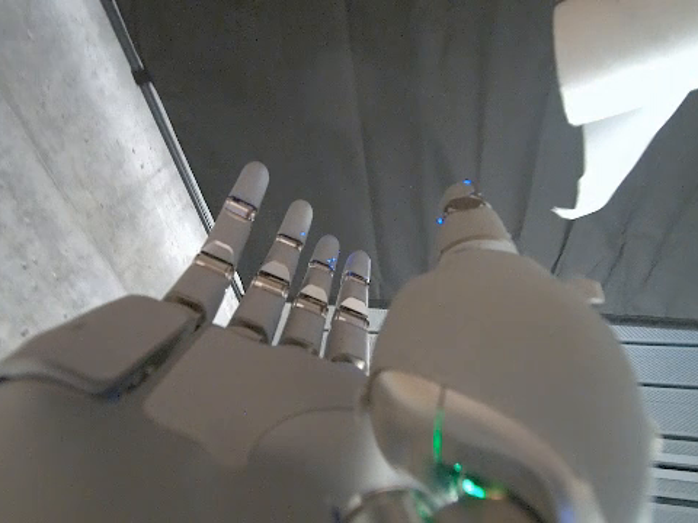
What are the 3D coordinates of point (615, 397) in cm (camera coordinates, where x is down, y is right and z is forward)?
(1.8, 3.7, 4.8)

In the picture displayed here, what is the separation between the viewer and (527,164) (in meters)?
0.590

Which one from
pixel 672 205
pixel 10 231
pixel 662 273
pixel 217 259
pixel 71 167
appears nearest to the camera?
pixel 217 259

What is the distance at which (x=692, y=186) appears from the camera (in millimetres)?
576

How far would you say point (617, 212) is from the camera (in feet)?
2.025

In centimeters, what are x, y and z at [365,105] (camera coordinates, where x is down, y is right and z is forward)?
(-24.8, 2.6, 57.0)

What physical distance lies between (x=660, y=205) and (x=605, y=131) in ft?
1.995

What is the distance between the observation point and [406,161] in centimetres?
61.9

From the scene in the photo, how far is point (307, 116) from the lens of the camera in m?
0.595

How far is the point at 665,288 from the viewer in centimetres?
69.2

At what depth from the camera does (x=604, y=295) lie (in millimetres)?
723

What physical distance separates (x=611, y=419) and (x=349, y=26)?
1.901 ft

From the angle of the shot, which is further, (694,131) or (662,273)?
(662,273)

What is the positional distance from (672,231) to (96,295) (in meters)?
1.040

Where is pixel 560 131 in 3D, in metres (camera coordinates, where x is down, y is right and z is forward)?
(-0.191, 0.334, 0.552)

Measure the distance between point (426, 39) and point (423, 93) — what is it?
0.068m

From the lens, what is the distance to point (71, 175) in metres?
0.514

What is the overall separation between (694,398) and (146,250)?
6.249ft

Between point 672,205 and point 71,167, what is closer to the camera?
point 71,167

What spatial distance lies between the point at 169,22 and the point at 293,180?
0.316 m

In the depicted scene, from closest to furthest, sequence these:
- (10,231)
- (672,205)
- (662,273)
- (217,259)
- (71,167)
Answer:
(217,259) → (10,231) → (71,167) → (672,205) → (662,273)

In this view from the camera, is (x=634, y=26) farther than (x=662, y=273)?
No

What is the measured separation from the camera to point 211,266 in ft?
0.384
